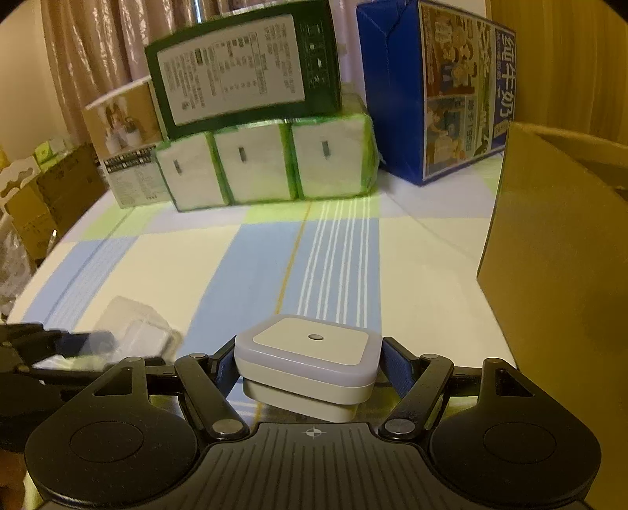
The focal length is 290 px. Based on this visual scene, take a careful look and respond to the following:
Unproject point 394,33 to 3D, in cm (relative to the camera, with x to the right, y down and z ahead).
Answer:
(8.6, -25.1, 22.5)

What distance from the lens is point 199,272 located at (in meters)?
0.263

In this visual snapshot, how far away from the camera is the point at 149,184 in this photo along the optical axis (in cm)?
36.5

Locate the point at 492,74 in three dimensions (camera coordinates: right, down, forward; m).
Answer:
(0.254, -0.279, 0.288)

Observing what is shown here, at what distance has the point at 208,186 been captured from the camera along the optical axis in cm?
32.7

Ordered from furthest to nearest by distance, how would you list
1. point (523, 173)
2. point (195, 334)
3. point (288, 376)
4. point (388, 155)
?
point (388, 155) → point (195, 334) → point (523, 173) → point (288, 376)

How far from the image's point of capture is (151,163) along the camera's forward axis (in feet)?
1.124

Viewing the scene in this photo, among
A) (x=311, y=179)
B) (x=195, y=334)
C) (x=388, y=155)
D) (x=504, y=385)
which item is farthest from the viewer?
(x=388, y=155)

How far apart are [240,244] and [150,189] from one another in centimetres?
20.7

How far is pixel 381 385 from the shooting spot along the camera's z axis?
6.47 inches

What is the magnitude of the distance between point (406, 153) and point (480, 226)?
0.125m

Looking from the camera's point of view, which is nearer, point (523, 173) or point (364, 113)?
point (523, 173)

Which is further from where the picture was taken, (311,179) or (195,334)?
(311,179)

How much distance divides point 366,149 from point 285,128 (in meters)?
0.086

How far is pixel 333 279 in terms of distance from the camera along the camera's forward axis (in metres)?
0.237

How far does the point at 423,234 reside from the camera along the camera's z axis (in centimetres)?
26.3

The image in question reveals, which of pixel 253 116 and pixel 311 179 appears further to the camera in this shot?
pixel 311 179

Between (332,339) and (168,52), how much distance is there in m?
0.318

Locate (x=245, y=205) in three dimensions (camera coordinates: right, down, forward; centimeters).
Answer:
(-8.0, -7.9, 34.1)

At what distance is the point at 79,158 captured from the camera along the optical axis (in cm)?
86.6

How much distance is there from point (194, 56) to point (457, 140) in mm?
326

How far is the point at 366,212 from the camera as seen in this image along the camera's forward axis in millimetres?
300

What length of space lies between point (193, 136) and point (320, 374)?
0.969 ft
